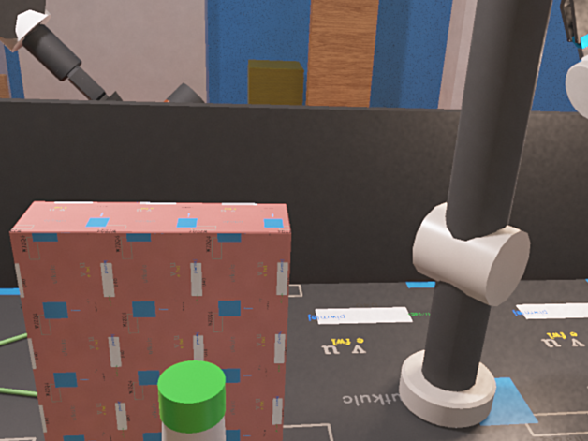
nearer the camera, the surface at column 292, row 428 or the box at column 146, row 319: box at column 146, row 319
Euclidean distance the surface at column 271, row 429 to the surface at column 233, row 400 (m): 0.05
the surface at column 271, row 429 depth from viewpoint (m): 0.52
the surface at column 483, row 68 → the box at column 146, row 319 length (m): 0.36
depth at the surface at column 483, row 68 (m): 0.55
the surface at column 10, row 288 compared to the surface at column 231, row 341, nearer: surface at column 231, row 341
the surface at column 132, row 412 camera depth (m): 0.50
